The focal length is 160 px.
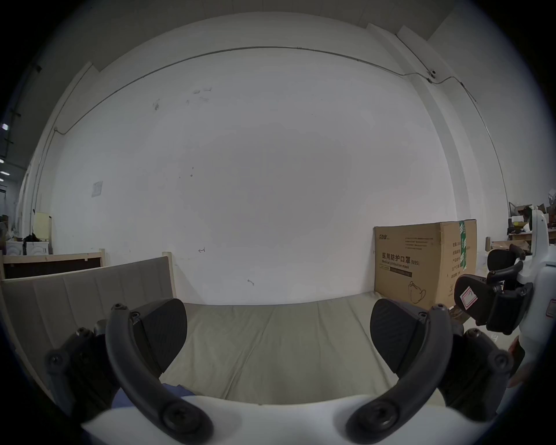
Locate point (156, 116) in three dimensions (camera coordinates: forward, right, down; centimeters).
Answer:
(109.9, -119.8, -105.4)

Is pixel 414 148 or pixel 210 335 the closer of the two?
pixel 210 335

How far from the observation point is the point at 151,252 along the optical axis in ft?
3.37

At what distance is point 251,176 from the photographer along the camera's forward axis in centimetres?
110.0

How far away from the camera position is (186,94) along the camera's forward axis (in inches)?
44.32

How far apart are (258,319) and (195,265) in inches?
22.80

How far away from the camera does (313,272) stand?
1078mm

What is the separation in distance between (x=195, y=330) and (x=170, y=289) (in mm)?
444

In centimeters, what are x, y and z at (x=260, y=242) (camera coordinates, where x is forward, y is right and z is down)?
(107.5, -11.5, 12.9)

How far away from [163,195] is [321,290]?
4.477 feet

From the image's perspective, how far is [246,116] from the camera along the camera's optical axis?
3.700 feet

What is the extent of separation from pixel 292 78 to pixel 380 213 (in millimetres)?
1464

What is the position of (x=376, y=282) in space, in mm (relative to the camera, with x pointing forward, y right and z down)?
(1068, 751, 450)

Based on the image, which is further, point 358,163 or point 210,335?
point 358,163

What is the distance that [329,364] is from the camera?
0.43m

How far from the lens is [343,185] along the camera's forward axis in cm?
112.5

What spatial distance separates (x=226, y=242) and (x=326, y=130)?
1.14 m

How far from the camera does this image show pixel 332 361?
0.44 meters

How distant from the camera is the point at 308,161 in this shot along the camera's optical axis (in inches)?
44.24

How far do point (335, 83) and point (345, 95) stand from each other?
0.585 feet
